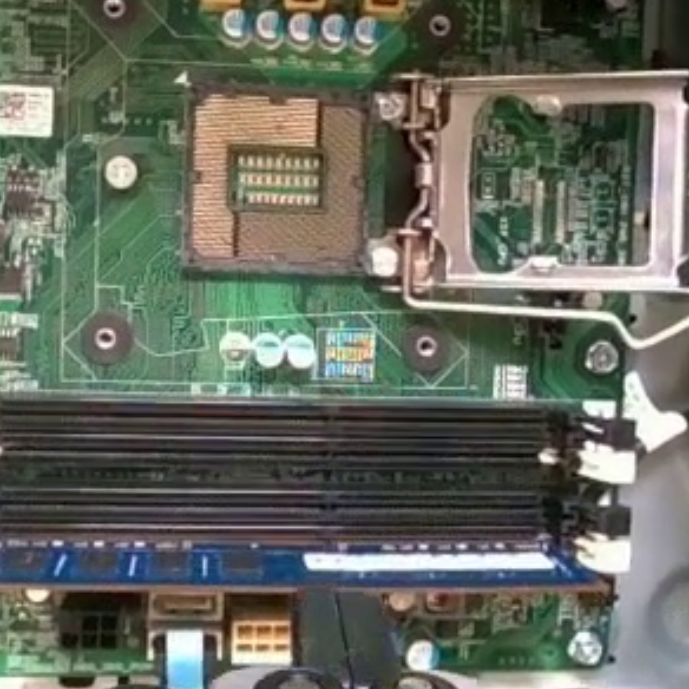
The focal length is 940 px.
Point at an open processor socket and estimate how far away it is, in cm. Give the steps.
Position in the image: (274, 180)
Opposite edges: (273, 273), (280, 93)
Apparent size = √((280 − 273)² + (273 − 93)²) = 180 px
Physical size ≈ 4.1 cm
Depth = focal length × physical size ÷ apparent size = 940 × 4.1 ÷ 180 = 21.4 cm
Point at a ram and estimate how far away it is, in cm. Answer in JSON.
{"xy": [270, 565], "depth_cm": 20.2}
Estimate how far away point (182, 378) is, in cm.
21.8
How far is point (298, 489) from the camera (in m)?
0.217
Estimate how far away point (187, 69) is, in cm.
21.4
